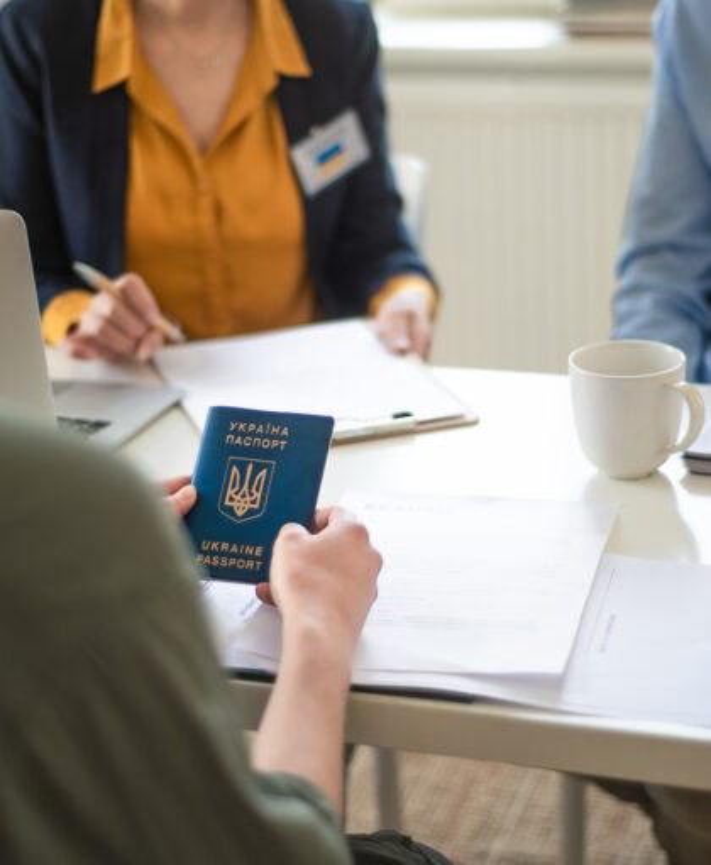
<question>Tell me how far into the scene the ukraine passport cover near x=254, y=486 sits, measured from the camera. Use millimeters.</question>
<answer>Estimated at 1303 millimeters.</answer>
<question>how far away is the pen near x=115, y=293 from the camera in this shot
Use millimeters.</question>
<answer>I'd estimate 1705 millimeters.</answer>
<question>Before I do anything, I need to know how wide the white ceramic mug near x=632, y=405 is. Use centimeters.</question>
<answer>roughly 9.1 centimeters</answer>
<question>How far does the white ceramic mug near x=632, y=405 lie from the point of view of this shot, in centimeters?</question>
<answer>140.1 centimeters from the camera.</answer>
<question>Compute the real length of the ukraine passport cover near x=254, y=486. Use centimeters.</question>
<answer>Estimated 12.3 centimeters.</answer>
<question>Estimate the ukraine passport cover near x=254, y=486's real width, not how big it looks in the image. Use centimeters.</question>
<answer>It measures about 8.7 centimeters.</answer>
